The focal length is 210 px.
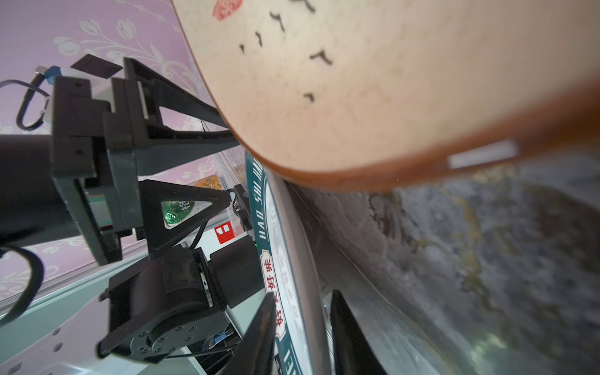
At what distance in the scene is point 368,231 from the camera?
3.42 inches

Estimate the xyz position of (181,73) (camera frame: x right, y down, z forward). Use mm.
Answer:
(-214, -182, 374)

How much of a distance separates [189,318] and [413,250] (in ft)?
0.665

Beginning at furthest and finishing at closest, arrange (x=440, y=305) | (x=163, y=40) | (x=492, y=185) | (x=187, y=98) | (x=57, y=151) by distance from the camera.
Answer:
(x=163, y=40) > (x=187, y=98) > (x=57, y=151) > (x=440, y=305) > (x=492, y=185)

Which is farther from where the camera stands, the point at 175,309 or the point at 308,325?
the point at 175,309

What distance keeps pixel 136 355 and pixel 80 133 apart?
7.37 inches

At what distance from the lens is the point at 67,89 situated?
105mm

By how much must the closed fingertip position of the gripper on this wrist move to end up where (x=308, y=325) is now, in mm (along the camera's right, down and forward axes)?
(4, 3, -10)

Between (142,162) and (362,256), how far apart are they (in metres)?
0.110

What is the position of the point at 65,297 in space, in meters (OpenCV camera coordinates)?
(-0.528, 0.241, 0.470)

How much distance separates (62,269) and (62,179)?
587 millimetres

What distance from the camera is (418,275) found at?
72 millimetres

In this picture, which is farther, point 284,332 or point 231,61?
point 284,332

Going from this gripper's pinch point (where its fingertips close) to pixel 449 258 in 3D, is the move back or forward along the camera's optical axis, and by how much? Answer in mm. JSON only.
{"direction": "back", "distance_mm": 35}

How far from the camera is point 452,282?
0.202 ft

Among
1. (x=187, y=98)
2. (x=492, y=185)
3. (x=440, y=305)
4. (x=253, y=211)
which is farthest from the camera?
(x=253, y=211)

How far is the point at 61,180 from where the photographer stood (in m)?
0.088

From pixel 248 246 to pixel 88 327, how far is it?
0.146 meters

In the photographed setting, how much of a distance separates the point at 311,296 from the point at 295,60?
84 mm

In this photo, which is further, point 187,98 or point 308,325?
point 187,98

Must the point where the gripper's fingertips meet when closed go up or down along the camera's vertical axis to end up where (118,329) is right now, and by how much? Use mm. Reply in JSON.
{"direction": "down", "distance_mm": 63}

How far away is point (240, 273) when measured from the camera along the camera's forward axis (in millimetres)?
230

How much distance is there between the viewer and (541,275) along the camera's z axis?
0.043m

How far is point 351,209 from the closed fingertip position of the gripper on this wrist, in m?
0.046

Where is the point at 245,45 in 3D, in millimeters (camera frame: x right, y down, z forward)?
(-24, -54, 89)

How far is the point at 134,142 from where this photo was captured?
0.091 meters

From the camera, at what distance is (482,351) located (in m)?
0.061
